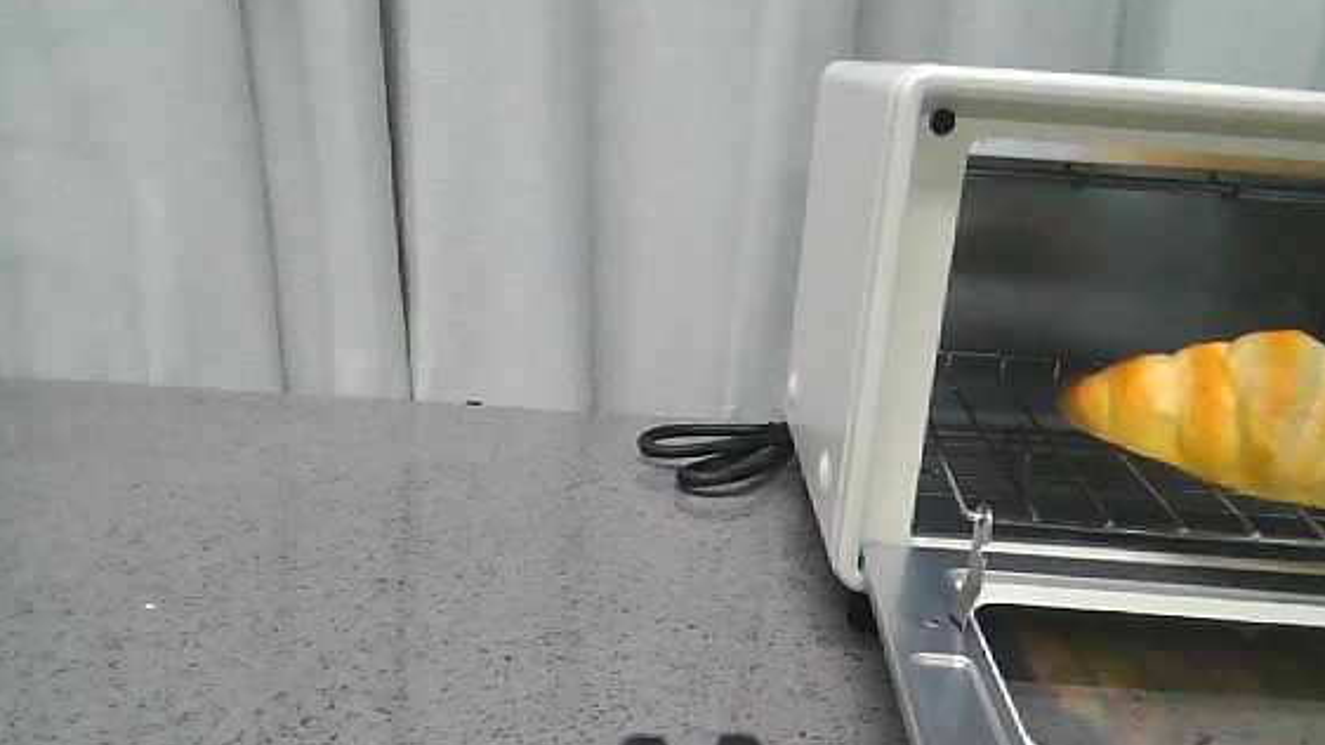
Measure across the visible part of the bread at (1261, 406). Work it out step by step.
Real size ≈ 5.5 cm
Endpoints: (1246, 491), (1275, 331)
Size in the image = sqrt((1275 - 1246)^2 + (491 - 331)^2) = 163 px
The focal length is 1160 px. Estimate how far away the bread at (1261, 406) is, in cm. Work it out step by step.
Distance from the camera = focal length * real size / size in the image = 1160 * 5.5 / 163 = 39.1 cm
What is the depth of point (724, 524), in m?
0.542
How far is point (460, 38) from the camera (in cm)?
61.1
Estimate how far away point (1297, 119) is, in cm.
36.1
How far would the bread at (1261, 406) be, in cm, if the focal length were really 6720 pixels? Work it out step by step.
Distance from the camera = focal length * real size / size in the image = 6720 * 5.5 / 163 = 226.7 cm
